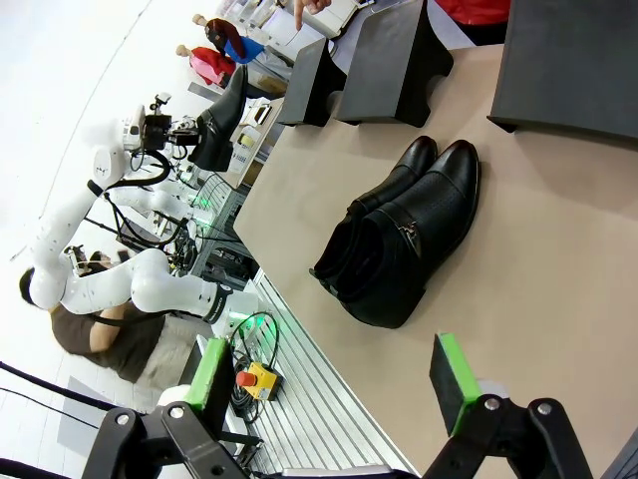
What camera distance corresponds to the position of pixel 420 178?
48.9 centimetres

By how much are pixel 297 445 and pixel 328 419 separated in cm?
11.8

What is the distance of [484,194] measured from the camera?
0.42m

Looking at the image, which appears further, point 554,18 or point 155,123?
point 155,123

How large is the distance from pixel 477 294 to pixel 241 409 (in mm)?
795

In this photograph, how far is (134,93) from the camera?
347.6 centimetres

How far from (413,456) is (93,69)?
4418mm

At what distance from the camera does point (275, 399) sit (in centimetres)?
84.8

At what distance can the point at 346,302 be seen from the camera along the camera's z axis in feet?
1.39

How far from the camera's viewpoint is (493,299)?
361 mm

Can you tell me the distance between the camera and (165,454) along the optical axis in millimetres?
102

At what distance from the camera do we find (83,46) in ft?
9.66

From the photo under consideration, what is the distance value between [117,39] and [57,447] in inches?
158.15

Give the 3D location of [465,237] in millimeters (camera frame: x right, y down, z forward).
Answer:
(176, -12, 427)

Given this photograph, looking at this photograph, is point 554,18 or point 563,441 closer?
point 563,441

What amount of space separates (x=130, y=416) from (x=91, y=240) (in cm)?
400.4

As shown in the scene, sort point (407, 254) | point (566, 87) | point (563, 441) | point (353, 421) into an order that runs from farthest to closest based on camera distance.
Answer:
point (353, 421) → point (407, 254) → point (566, 87) → point (563, 441)

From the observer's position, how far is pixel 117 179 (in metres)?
0.80

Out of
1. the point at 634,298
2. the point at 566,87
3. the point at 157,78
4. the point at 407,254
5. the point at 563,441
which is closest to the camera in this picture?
the point at 563,441

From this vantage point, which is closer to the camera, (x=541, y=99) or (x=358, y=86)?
(x=541, y=99)

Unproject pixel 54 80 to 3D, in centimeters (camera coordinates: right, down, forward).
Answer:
(-295.3, -182.2, 287.9)

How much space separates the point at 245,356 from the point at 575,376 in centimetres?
91.1

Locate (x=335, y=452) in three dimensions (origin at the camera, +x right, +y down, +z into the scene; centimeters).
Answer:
(2.3, 39.5, 61.9)
